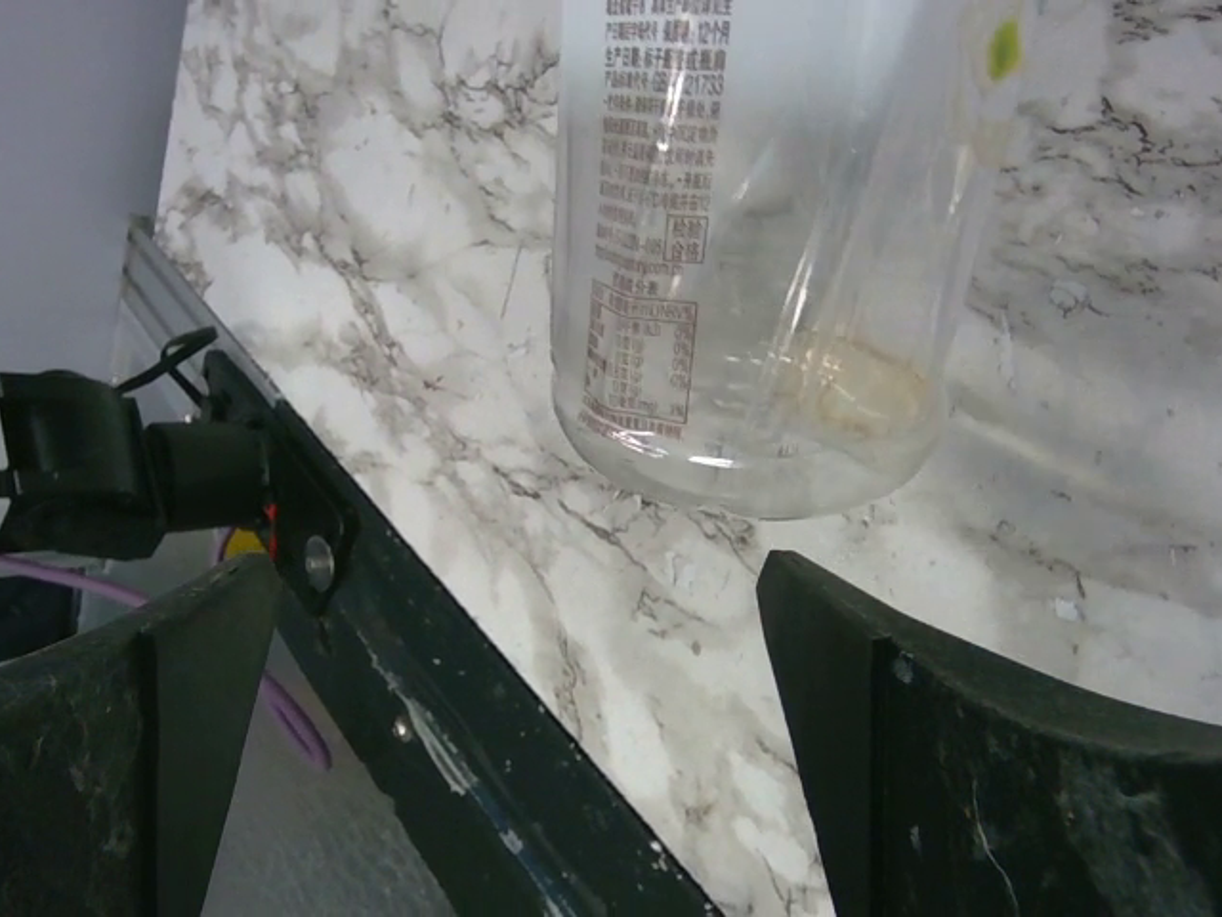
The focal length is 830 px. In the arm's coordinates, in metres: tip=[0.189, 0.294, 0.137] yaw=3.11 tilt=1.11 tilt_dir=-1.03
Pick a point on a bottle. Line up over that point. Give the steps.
Bottle: pixel (783, 132)
Going straight down, the gripper lands at: (849, 519)
Offset right in the picture ≈ 0.059 m (measured parallel to the ground, though from here the point appears left of the landing spot)
Offset up in the picture ≈ 0.059 m
Picture right, in the arm's axes = (cos(yaw), sin(yaw)) = (cos(3.11), sin(3.11)) = (-1.000, 0.032)
Picture up, in the arm's axes = (-sin(yaw), cos(yaw)) = (-0.032, -1.000)
Move = offset right × picture right + offset up × picture up = 0.059 × (-1.000, 0.032) + 0.059 × (-0.032, -1.000) = (-0.061, -0.057) m
New position = tip + move = (0.189, 0.294) + (-0.061, -0.057) = (0.128, 0.237) m
Distance to move = √((-0.061)² + (-0.057)²) = 0.083 m
Lined up before moving (within 0.02 m)? 0.083 ≥ 0.02, so no
